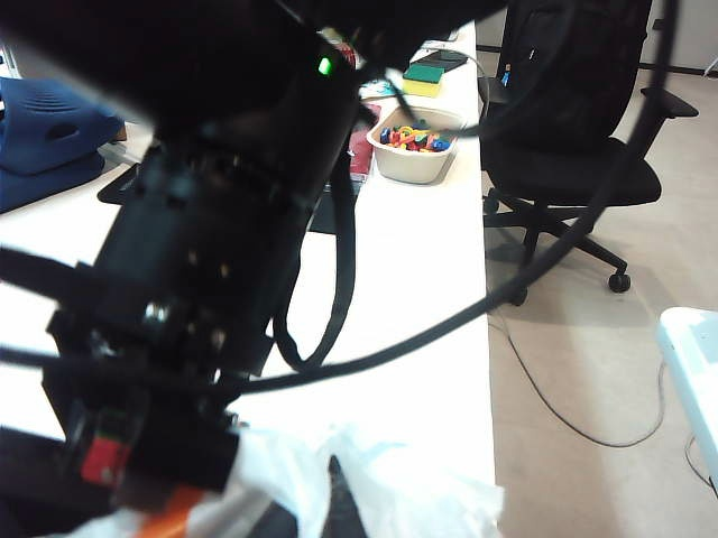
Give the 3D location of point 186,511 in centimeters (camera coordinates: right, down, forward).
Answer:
(-3.5, 4.7, 10.0)

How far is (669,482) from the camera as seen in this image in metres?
1.15

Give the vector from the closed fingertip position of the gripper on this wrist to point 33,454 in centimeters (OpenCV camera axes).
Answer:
(-5.5, -0.3, 0.3)

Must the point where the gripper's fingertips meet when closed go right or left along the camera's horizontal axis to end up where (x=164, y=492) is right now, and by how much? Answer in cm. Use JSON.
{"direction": "left", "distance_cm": 3.0}

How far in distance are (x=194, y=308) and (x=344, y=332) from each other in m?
0.29

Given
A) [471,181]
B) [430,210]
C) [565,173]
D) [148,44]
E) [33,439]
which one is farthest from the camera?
[565,173]

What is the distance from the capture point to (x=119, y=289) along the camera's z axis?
0.439 ft

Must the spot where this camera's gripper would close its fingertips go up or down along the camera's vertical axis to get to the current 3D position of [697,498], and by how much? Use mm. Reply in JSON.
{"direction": "down", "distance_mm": 462}

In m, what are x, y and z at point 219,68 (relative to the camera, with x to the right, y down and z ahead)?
(-0.040, -0.054, 0.136)

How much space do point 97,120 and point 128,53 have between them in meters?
0.54

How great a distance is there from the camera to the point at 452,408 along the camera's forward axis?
1.216 feet

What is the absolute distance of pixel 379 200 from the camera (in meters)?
0.62

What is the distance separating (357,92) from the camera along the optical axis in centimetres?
16.1

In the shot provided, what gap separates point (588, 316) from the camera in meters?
1.60

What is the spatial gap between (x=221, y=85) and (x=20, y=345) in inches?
13.92

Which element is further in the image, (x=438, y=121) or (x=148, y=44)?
(x=438, y=121)

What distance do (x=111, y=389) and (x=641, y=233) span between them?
2.25 metres

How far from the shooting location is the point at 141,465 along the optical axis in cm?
9.8

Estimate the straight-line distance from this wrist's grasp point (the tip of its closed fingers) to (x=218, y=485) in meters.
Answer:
0.02

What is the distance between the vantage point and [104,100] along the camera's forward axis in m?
0.14

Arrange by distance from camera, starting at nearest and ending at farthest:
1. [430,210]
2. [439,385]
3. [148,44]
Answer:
[148,44] → [439,385] → [430,210]

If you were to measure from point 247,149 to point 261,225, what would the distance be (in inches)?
0.87

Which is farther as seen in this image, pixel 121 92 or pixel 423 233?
pixel 423 233

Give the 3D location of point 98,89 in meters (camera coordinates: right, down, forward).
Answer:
(-0.073, -0.049, 0.139)

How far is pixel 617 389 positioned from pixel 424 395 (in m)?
1.19

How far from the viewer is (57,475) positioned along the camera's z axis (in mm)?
97

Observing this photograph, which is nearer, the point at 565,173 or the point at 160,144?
the point at 160,144
